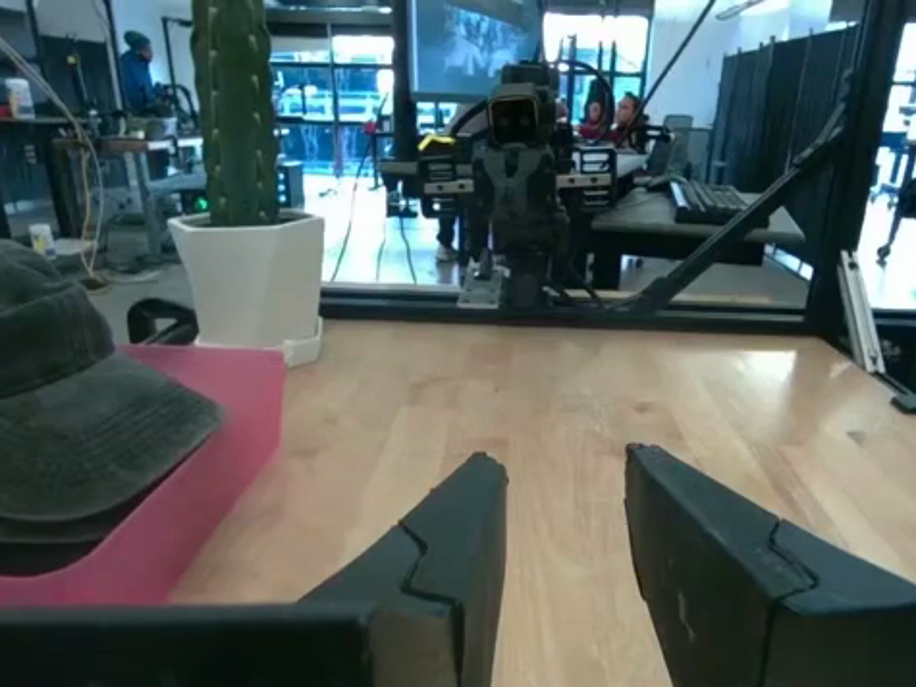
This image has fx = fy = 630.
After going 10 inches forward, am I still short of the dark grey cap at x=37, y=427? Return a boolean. false
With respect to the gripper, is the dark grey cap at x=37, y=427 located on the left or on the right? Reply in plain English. Going by the photo, left.
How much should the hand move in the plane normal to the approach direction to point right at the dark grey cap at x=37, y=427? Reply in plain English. Move 9.2 inches left and 3.1 inches down.
